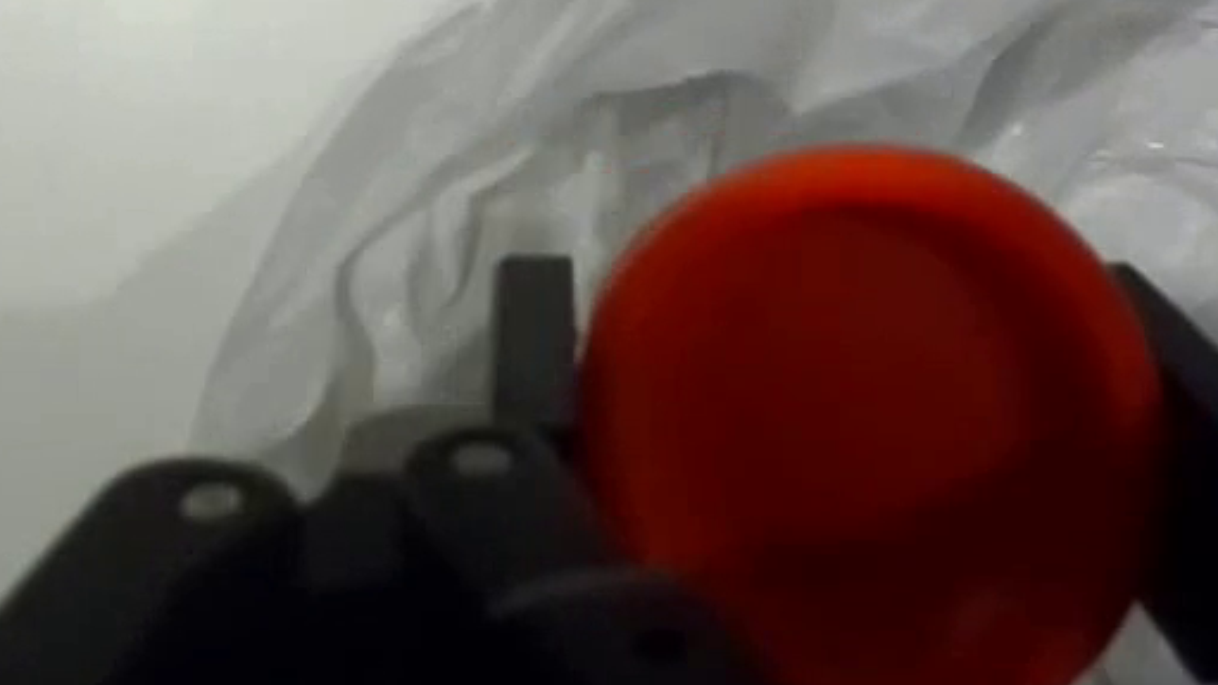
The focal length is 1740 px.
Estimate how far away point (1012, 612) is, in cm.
14.2
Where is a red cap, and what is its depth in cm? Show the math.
Location: (871, 393)
Endpoints: (659, 222), (1117, 627)
Apparent size = sqrt((1117 - 659)**2 + (627 - 222)**2) = 611 px
True size ~ 4.9 cm
Depth = focal length * true size / apparent size = 1740 * 4.9 / 611 = 14.0 cm
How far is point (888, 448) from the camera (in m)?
0.146
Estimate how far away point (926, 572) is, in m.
0.144
